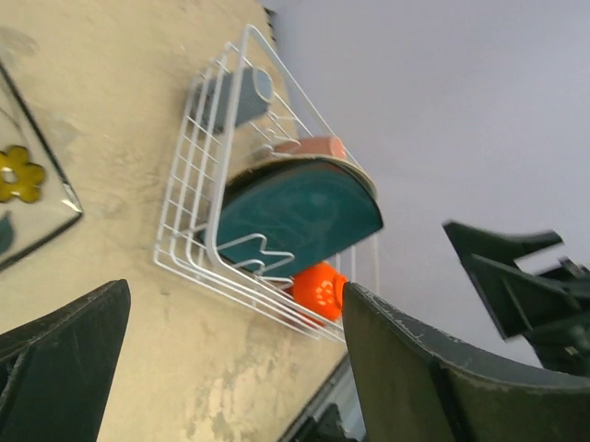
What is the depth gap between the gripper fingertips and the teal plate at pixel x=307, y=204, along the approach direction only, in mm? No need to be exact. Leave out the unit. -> 227
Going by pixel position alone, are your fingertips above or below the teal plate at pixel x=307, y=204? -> below
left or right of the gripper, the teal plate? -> right
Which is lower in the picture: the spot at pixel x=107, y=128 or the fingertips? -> the fingertips
